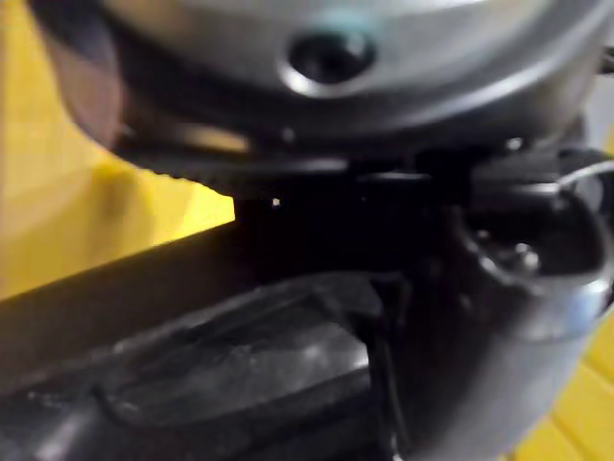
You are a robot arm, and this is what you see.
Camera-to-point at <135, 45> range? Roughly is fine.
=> about 0.04 meters
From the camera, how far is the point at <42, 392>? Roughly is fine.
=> about 0.06 meters
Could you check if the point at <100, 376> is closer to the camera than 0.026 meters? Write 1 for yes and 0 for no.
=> 0
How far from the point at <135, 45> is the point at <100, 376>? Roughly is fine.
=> about 0.07 meters
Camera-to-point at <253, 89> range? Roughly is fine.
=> about 0.04 meters
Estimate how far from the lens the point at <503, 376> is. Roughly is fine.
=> about 0.05 meters
